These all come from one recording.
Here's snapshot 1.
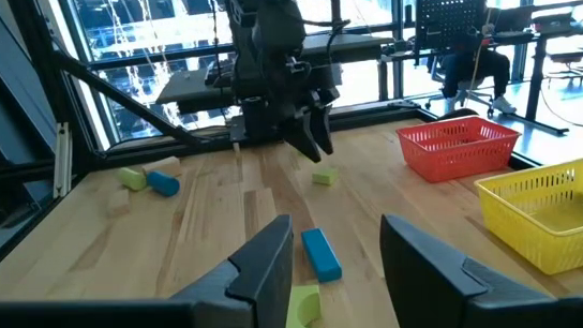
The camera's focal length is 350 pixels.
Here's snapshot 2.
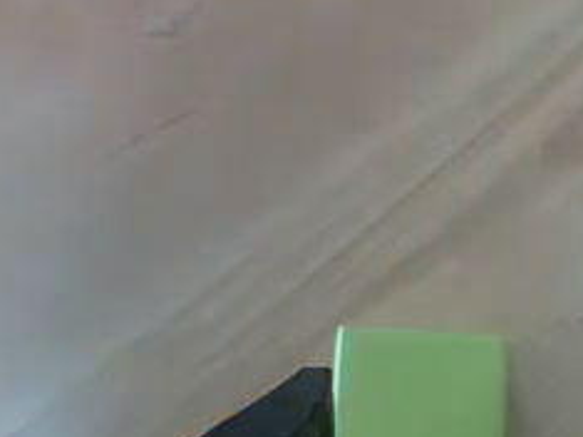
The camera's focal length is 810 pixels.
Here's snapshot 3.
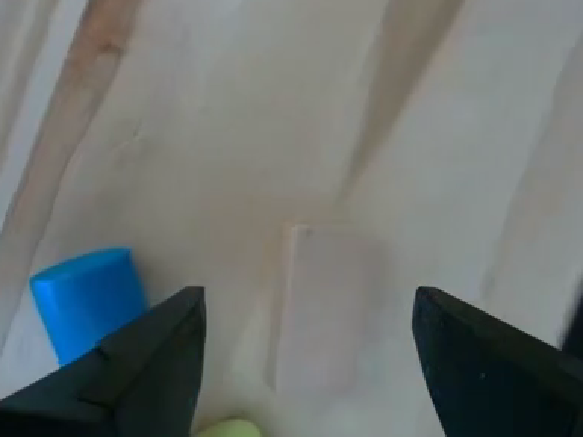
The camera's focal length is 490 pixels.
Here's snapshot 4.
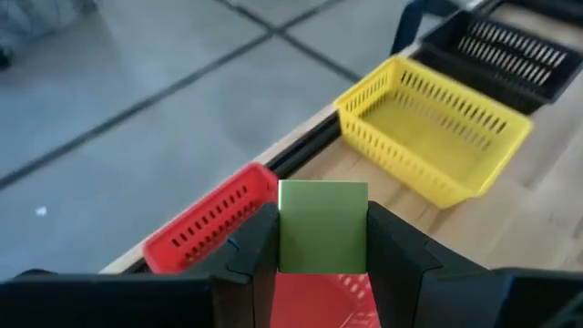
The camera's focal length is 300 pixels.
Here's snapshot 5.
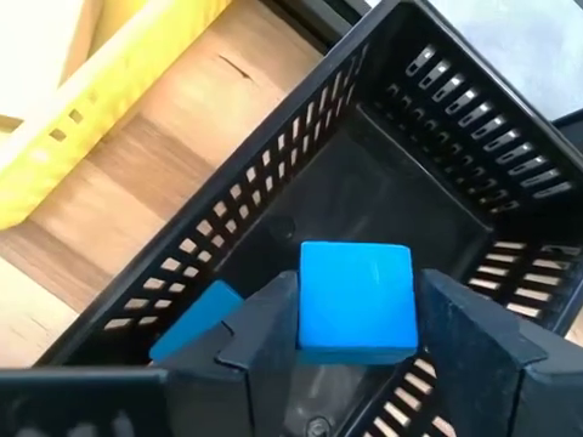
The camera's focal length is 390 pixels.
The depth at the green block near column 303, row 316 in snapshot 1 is 0.292 m.
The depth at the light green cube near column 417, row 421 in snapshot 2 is 0.144 m.
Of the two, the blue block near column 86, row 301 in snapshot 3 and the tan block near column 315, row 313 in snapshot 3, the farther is the tan block.
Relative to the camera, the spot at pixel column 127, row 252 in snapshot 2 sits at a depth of 0.159 m.
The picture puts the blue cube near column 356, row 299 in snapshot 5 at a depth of 0.097 m.
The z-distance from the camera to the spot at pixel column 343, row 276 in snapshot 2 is 0.155 m.
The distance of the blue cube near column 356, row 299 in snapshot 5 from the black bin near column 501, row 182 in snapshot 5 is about 0.094 m.
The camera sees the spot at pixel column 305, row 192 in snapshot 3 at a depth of 0.185 m.
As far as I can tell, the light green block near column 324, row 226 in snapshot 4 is 0.105 m from the camera.
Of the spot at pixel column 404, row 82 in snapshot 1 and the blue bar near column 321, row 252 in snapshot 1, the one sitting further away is the spot at pixel column 404, row 82 in snapshot 1.
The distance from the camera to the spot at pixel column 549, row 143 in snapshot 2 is 0.156 m.
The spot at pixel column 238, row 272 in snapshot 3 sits 0.183 m from the camera.
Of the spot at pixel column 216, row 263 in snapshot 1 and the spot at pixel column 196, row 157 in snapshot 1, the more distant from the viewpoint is the spot at pixel column 196, row 157 in snapshot 1.
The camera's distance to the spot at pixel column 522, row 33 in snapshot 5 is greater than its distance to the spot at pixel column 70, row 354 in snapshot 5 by 0.998 m.
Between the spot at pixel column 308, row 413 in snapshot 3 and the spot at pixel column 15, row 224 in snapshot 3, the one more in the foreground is the spot at pixel column 15, row 224 in snapshot 3.
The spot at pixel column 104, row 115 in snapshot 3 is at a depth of 0.163 m.
